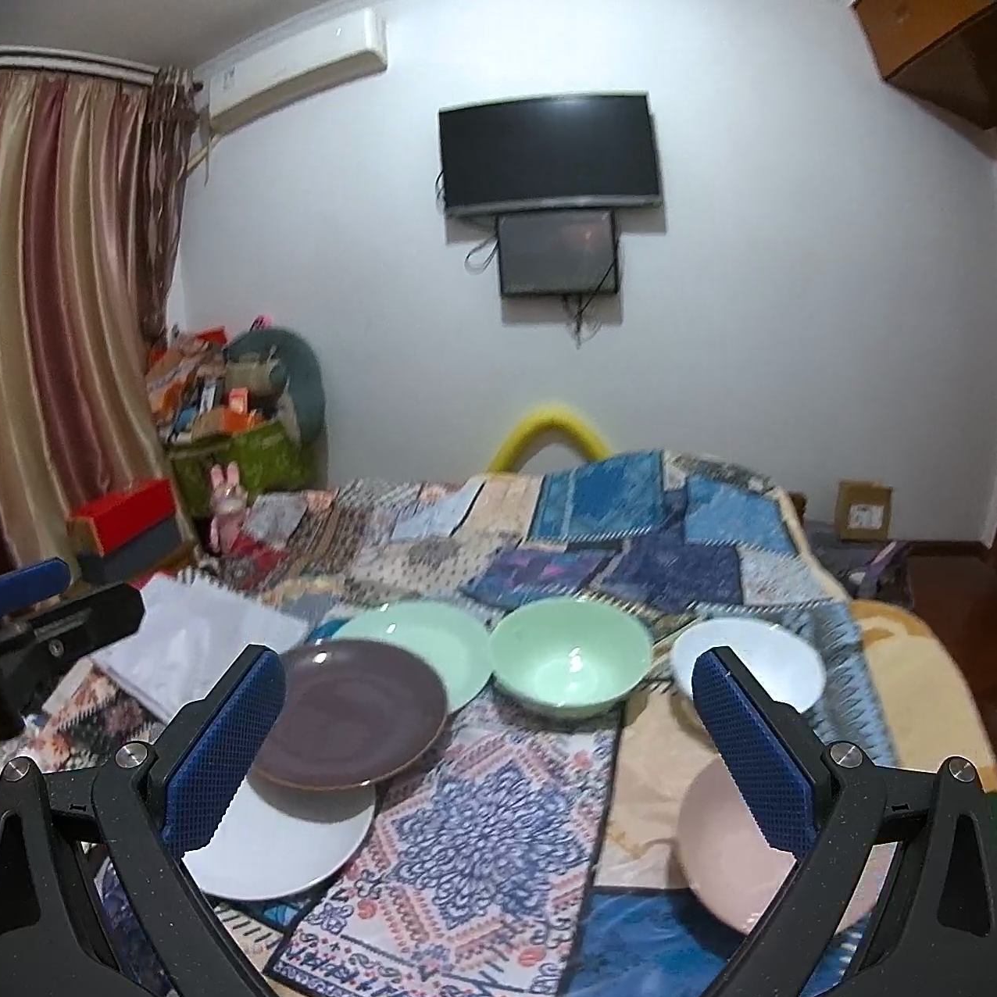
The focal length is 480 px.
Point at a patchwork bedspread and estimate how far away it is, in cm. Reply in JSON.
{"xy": [512, 880], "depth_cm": 24.4}
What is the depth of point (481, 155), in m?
1.30
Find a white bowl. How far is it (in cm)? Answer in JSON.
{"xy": [781, 661], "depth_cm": 38.3}
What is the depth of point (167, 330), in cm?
175.8
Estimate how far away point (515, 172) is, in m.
1.30
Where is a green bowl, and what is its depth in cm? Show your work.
Pixel: (569, 657)
Endpoints: (492, 657), (651, 657)
Apparent size = 651 − 492 = 159 px
Actual size ≈ 14.0 cm
Distance from the camera = focal length × actual size ÷ apparent size = 480 × 14.0 ÷ 159 = 42.3 cm
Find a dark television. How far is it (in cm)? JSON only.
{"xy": [555, 149], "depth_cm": 123.8}
